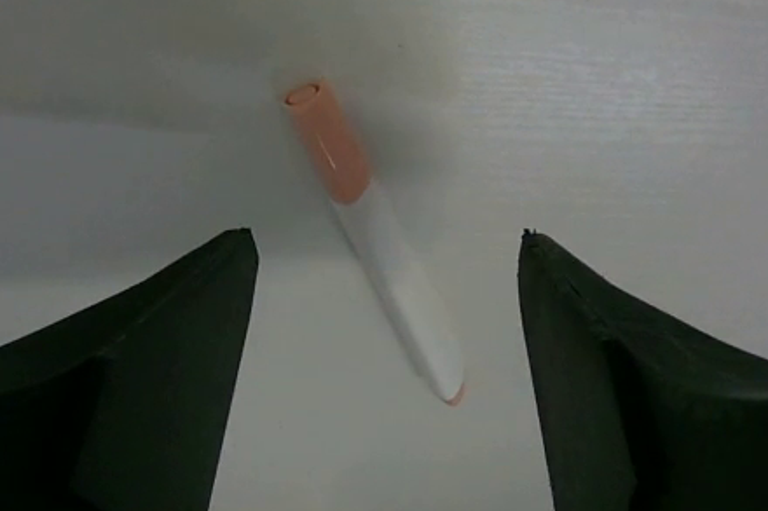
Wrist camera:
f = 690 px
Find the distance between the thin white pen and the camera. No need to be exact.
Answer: ~19 cm.
